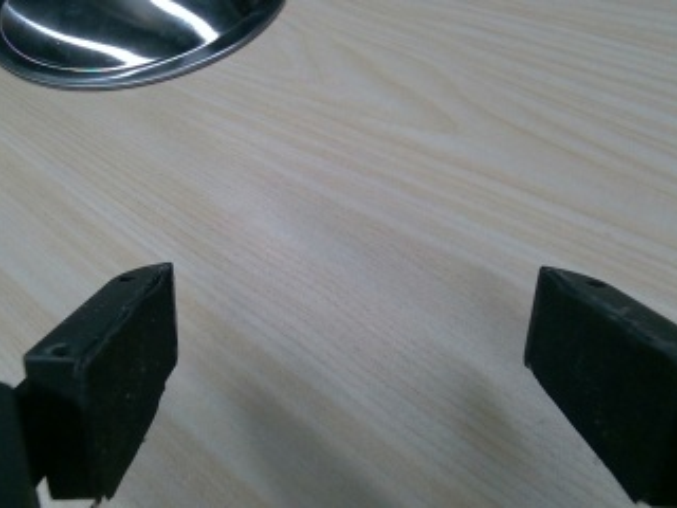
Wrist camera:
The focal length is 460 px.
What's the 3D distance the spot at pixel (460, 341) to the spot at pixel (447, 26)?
5.7 inches
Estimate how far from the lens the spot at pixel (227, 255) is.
5.5 inches
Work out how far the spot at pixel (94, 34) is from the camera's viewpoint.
7.7 inches
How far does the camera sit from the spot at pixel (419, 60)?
7.5 inches
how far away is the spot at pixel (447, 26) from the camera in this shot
7.9 inches
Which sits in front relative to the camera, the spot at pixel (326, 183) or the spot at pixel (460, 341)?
The spot at pixel (460, 341)
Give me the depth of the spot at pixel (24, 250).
5.5 inches
